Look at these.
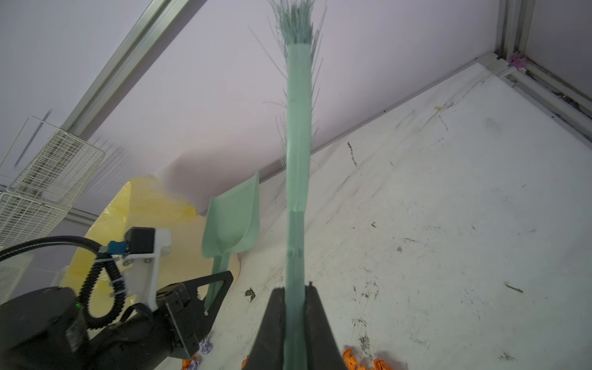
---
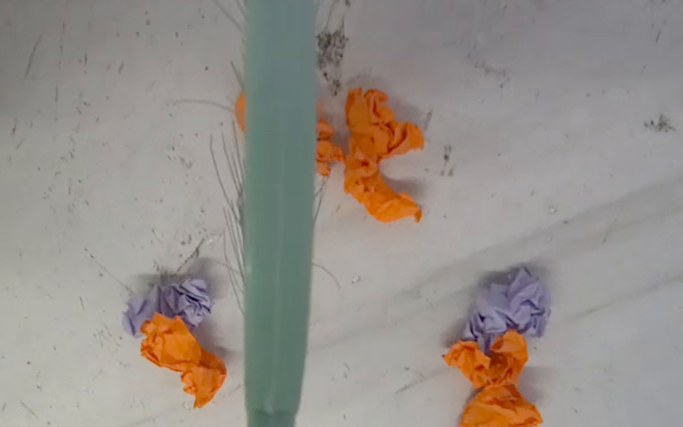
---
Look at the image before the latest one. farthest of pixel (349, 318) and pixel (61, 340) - Pixel (349, 318).
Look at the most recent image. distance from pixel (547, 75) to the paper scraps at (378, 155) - 0.088 meters.
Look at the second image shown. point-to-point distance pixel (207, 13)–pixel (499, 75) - 0.139 meters.
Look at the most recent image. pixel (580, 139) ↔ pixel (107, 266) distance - 0.234 meters.
